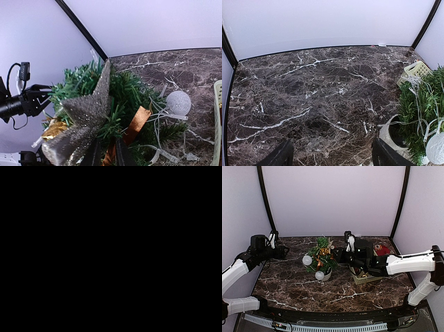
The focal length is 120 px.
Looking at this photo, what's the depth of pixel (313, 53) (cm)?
50.2 cm
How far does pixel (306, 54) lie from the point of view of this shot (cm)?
49.2 cm
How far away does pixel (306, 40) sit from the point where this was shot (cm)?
50.7 cm
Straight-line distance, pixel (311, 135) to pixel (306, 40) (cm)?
40.0 cm
